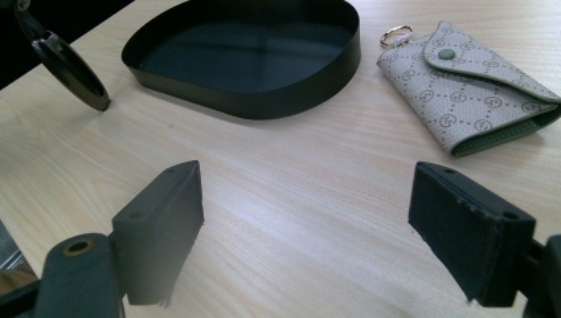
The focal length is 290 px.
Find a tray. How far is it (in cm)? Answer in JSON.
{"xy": [253, 101], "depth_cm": 22.8}
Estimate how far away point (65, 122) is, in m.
0.335
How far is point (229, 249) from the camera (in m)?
0.177
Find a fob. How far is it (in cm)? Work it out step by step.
Pixel: (68, 62)
Edges: (42, 64), (66, 42)
Size in pixels = sqrt((66 - 42)^2 + (64 - 42)^2) = 33 px
True size: about 3.0 cm
Depth = focal length * true size / size in pixels = 290 * 3.0 / 33 = 26.4 cm
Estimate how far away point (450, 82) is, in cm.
18.5
